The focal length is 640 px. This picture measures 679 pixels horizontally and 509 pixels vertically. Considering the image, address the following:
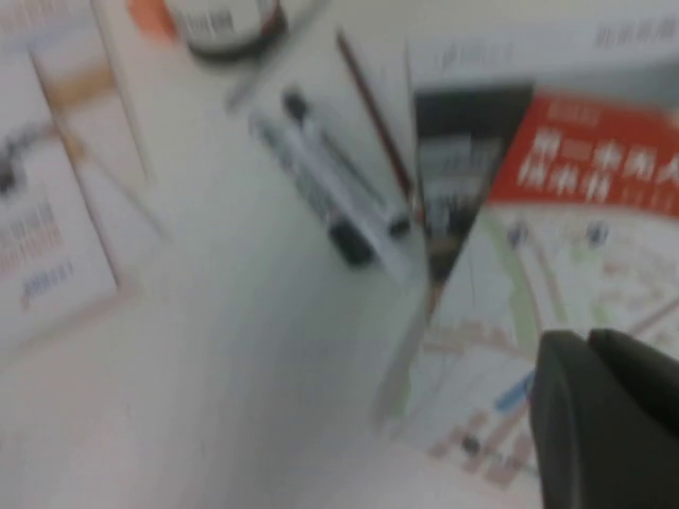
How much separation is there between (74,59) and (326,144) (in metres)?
0.260

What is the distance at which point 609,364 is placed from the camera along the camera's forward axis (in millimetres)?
99

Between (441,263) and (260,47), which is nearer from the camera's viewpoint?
(441,263)

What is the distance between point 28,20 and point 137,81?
16.0 cm

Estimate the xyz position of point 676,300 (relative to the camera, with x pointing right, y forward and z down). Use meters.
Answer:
(0.172, 0.323, 0.019)

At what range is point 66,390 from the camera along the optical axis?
39.2 cm

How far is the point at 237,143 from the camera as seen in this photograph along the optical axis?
1.530ft

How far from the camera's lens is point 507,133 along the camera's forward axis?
1.370ft

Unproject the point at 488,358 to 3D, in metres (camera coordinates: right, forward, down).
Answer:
(0.081, 0.329, 0.050)

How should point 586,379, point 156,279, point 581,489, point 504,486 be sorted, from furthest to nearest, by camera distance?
1. point 156,279
2. point 504,486
3. point 586,379
4. point 581,489

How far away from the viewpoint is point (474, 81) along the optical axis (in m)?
0.449

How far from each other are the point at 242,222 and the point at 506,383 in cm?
20.1

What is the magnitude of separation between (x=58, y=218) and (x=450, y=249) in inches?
10.93

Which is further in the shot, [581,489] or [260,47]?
[260,47]

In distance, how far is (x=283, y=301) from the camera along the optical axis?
0.391m

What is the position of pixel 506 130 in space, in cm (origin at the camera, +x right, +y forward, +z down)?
(11.4, 41.8, -8.5)

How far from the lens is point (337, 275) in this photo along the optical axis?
0.392 metres

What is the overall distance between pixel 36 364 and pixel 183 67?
25.8 cm

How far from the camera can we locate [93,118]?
50.7 cm

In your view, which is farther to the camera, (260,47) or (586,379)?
(260,47)

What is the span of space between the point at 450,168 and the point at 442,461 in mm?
189

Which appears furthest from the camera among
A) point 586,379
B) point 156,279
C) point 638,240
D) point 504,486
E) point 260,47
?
point 260,47

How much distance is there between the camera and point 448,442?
12.34 inches
